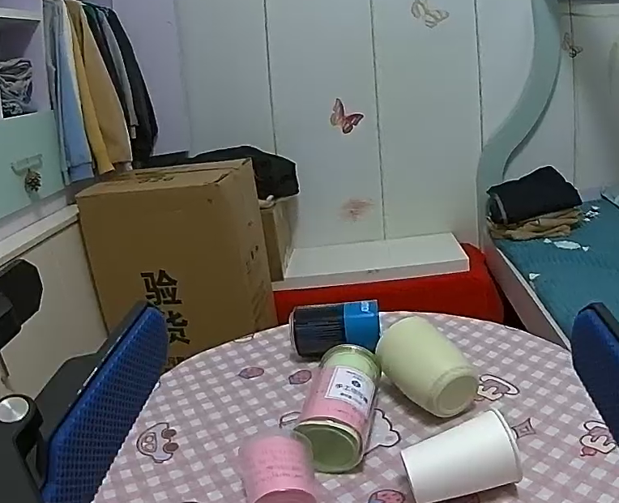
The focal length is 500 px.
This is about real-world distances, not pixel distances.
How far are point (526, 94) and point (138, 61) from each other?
4.799 feet

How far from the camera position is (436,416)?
0.492m

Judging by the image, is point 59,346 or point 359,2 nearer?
point 59,346

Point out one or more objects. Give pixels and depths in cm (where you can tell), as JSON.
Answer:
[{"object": "small pink cylindrical cup", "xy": [277, 479], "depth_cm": 37.0}, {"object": "white paper cup", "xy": [462, 458], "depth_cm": 36.3}, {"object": "pale green rounded cup", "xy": [427, 365], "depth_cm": 47.8}, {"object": "blue band", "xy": [361, 324]}]

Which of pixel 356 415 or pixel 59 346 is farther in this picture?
pixel 59 346

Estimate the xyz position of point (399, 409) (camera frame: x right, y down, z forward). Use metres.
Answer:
(0.091, 0.172, 0.514)

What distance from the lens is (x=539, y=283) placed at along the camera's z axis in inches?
51.37

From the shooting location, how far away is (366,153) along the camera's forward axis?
72.04 inches

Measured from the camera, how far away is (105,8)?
1.507 m

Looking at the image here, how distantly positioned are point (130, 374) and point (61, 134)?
143.1cm

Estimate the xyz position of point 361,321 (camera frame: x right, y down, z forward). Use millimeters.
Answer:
(61, 86, 600)

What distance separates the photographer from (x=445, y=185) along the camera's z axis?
1848 mm

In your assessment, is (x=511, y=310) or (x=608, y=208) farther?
(x=608, y=208)

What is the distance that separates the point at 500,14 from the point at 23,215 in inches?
67.60

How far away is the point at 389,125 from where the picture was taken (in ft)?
5.864

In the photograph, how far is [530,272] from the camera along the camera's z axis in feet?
4.520

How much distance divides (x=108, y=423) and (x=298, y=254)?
1792 millimetres

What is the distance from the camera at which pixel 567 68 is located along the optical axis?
163.1 cm
